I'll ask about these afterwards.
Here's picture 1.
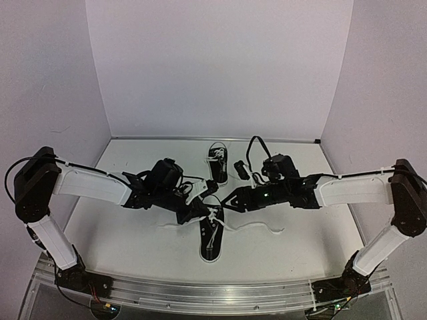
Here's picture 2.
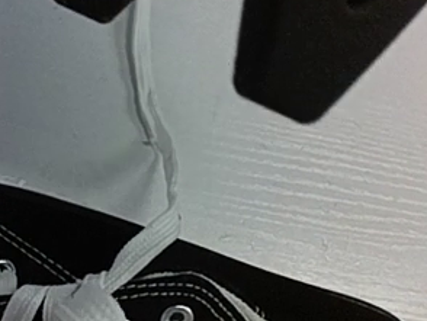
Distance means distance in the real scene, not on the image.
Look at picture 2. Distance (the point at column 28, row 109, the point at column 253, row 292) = 12 cm
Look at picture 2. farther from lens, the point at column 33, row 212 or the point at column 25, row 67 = The point at column 25, row 67
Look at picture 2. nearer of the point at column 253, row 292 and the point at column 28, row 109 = The point at column 253, row 292
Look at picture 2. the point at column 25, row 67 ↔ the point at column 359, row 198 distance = 17 cm
